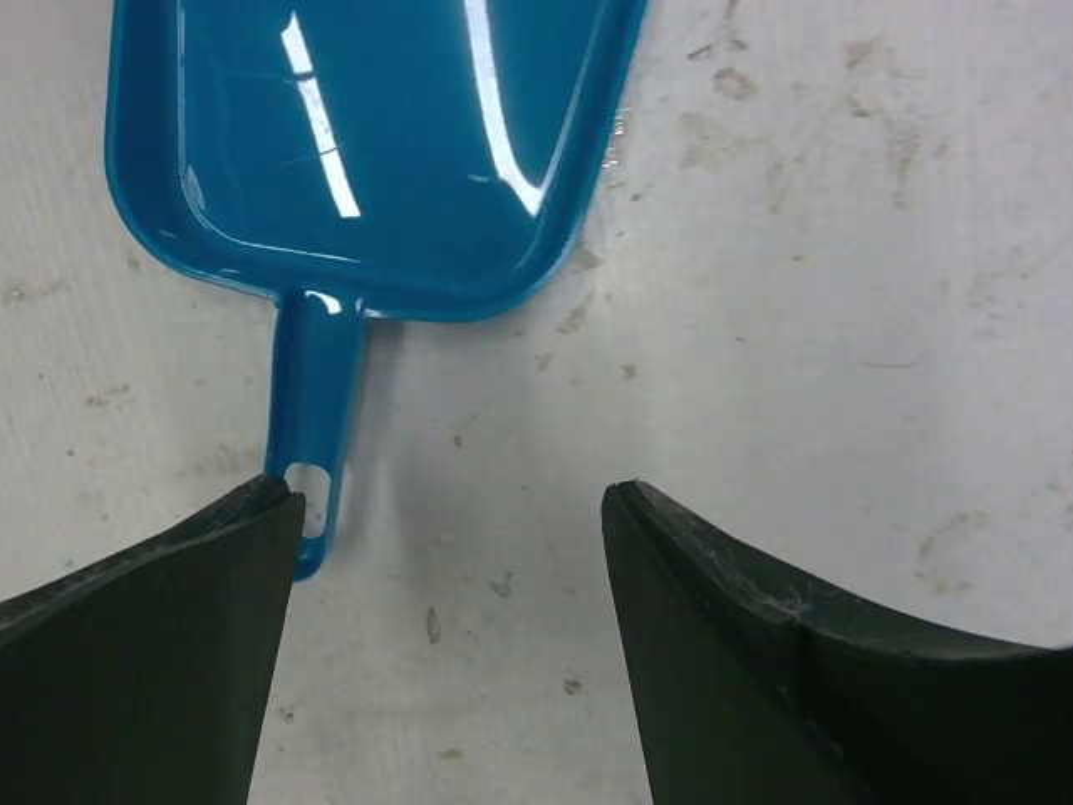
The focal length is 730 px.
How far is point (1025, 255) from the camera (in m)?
0.185
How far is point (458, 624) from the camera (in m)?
0.213
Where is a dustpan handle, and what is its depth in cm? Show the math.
Position in the image: (317, 359)
Edge pixels: (269, 430), (347, 441)
Apparent size = √((347 - 269)² + (441 - 430)²) = 79 px
Real size ≈ 2.0 cm
Depth = focal length · real size / apparent size = 730 · 2.0 / 79 = 18.5 cm
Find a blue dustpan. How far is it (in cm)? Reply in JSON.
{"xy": [356, 143], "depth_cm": 18.8}
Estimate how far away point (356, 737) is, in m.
0.222
